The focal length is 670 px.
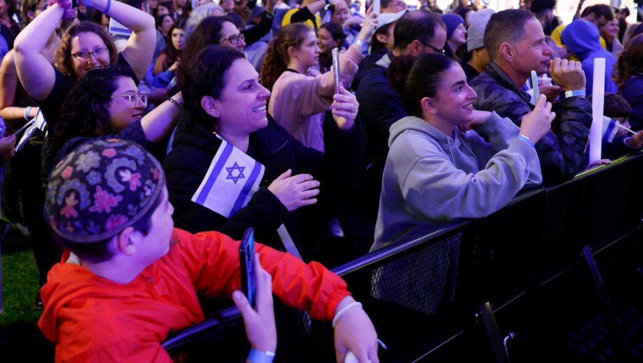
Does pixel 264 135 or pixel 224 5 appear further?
pixel 224 5

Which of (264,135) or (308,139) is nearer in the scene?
(264,135)

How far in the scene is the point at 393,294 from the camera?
2061 millimetres

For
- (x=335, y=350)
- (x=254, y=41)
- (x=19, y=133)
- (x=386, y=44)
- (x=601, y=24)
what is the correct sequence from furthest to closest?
(x=601, y=24) → (x=254, y=41) → (x=386, y=44) → (x=19, y=133) → (x=335, y=350)

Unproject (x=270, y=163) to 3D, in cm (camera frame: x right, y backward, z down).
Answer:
(-20, -256, -7)

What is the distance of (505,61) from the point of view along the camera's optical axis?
11.0 feet

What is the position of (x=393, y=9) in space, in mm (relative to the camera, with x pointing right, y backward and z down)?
(589, -5520, -1410)

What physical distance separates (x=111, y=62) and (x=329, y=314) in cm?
228

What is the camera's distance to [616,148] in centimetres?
383

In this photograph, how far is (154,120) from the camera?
2.74m

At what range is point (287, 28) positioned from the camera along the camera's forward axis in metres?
4.24

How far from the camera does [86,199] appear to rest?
4.34 feet

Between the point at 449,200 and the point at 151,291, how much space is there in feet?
3.84

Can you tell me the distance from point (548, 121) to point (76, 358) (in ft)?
6.31

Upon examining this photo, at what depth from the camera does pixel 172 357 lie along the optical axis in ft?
4.67

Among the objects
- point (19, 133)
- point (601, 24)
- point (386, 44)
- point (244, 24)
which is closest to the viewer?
point (19, 133)

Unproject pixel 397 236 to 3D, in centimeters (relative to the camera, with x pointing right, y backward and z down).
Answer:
(30, -266, 22)

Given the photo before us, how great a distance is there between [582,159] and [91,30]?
8.02ft

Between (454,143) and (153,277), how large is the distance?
1.59m

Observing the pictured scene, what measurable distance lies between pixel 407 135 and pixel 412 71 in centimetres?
35

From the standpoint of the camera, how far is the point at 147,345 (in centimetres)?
133

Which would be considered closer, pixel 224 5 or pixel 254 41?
pixel 254 41

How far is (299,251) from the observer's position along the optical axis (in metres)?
2.60
